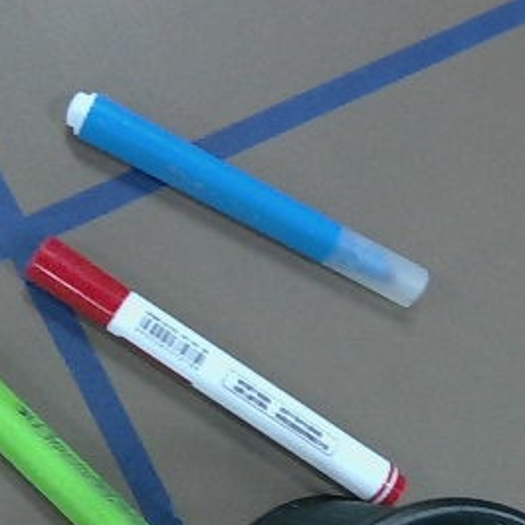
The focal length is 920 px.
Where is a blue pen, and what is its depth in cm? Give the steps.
Pixel: (100, 119)
Edge pixels: (69, 105), (422, 290)
Apparent size = √((422 - 69)² + (290 - 105)²) = 399 px
Physical size ≈ 13.2 cm
Depth = focal length × physical size / apparent size = 920 × 13.2 / 399 = 30.4 cm
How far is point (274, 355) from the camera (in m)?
0.31
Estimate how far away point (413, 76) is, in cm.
33.9
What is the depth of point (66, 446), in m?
0.28
